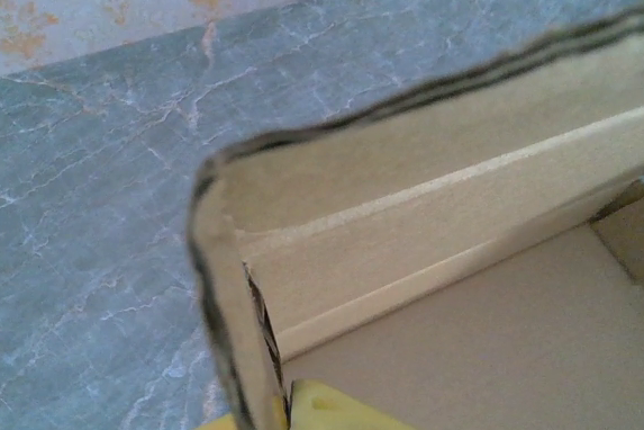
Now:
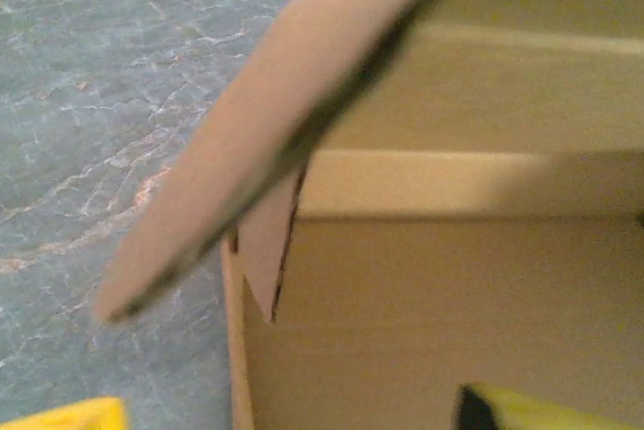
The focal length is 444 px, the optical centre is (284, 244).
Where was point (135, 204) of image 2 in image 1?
[205, 417]
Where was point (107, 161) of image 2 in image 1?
[165, 373]
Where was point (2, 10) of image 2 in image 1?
[4, 202]
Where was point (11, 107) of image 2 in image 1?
[54, 330]
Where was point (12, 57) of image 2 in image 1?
[35, 264]
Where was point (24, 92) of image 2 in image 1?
[60, 308]
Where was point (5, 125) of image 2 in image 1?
[55, 355]
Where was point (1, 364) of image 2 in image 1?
out of view
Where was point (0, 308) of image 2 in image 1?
out of view
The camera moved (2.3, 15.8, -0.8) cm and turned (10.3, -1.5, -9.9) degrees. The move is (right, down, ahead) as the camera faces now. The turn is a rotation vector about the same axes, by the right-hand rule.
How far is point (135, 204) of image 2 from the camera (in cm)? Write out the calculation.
Match in image 1: (205, 417)
Lens distortion: small
With the camera's turn undone = (205, 417) rotated by (-10.3, 1.5, 9.9) degrees = (172, 498)
Shift in y = 498 - 204 = 294 px
Pixels from centre = 498 - 244 = 254 px
Depth = (focal length * move down - pixels from centre * move ahead) / shift = (444 * 15.8 - 254 * (-0.8)) / 294 = (7015.2 - (-203.2)) / 294 = 7218.4 / 294 = 24.6 cm
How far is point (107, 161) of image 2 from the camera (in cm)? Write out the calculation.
Match in image 1: (165, 373)
Lens distortion: small
With the camera's turn undone = (165, 373) rotated by (-10.3, 1.5, 9.9) degrees = (141, 440)
Shift in y = 440 - 161 = 279 px
Pixels from centre = 440 - 244 = 196 px
Depth = (focal length * move down - pixels from centre * move ahead) / shift = (444 * 15.8 - 196 * (-0.8)) / 279 = (7015.2 - (-156.8)) / 279 = 7172 / 279 = 25.7 cm
